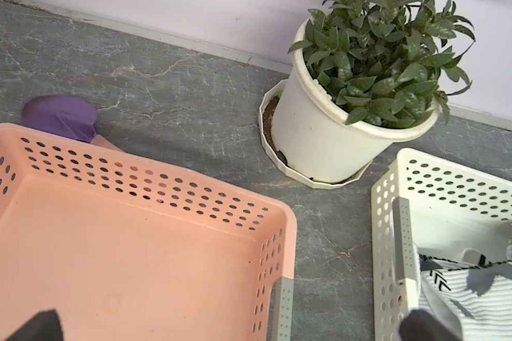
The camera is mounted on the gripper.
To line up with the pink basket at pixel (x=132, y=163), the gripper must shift left.
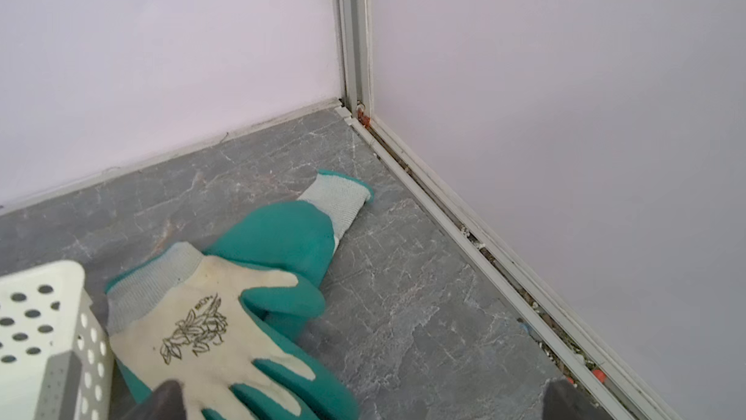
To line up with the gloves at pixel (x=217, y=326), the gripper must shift left.
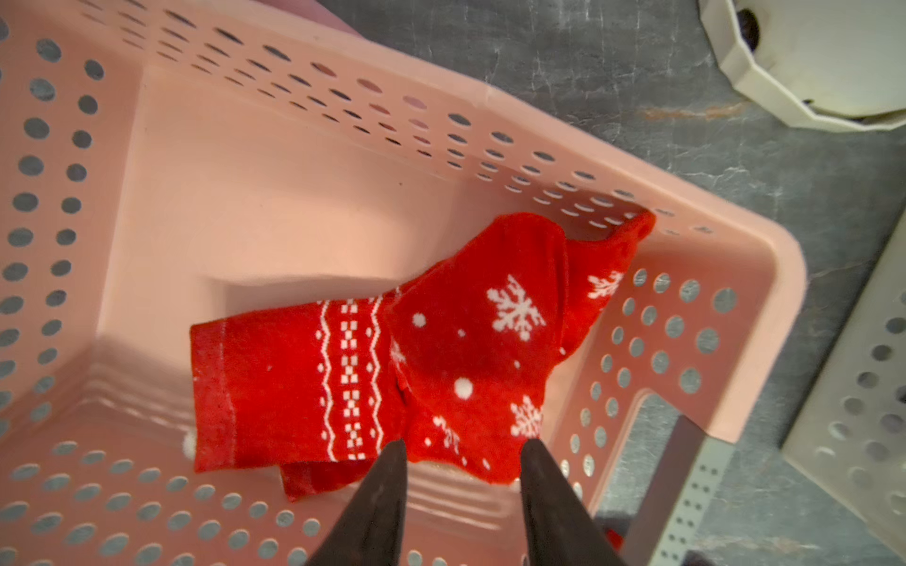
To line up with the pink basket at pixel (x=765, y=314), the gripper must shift right.
